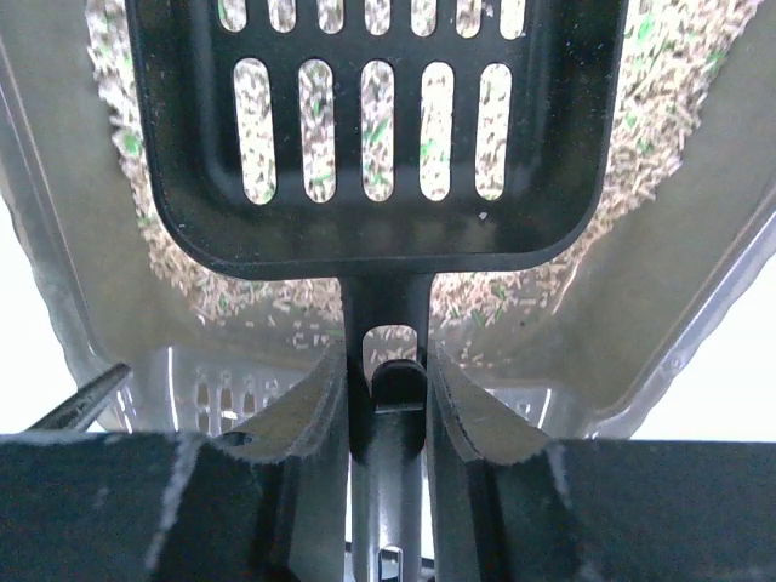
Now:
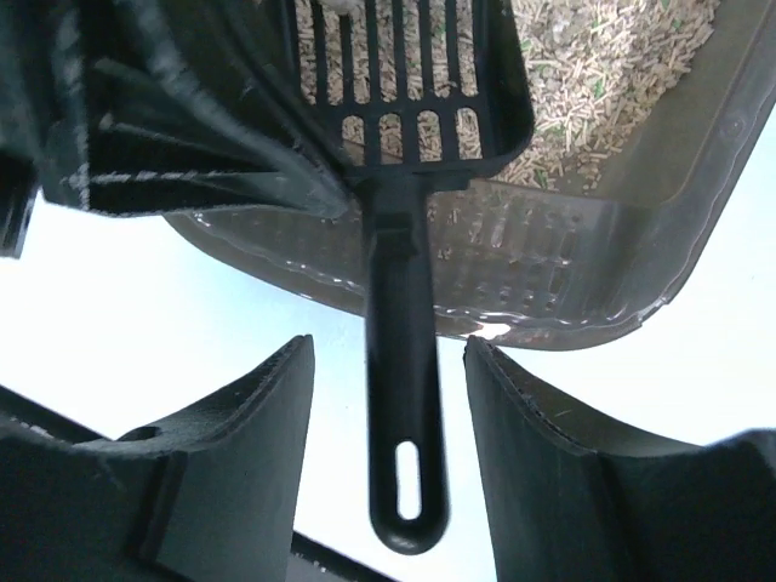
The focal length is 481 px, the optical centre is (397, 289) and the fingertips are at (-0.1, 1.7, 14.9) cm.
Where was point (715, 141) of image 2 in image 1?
[653, 374]
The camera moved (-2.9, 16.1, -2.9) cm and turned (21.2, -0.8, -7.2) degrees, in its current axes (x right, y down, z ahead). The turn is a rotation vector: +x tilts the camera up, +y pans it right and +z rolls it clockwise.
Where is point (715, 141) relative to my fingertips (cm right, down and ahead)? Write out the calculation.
Same point in image 1: (653, 374)
Lens distortion: small
With the camera's turn undone = (653, 374) rotated by (-21.2, 0.8, 7.2) degrees = (678, 622)
Disparity in y = 622 − 141 = 481 px
Pixels from centre = 622 − 289 = 333 px
Depth = (focal length × move down − pixels from centre × move ahead) / disparity = (481 × 16.1 − 333 × (-2.9)) / 481 = (7744.1 − (-965.7)) / 481 = 8709.8 / 481 = 18.1 cm
Right of the camera = (x − centre x) × depth / focal length = (715 − 397) × 18.1 / 481 = 12.0 cm
Down from the camera = (y − centre y) × depth / focal length = (141 − 289) × 18.1 / 481 = -5.6 cm
Offset = (right, down, depth) − fingertips = (12.0, -5.6, 18.1) − (-0.1, 1.7, 14.9) = (12.1, -7.3, 3.2) cm
Would closing now pinch that exact spot? no
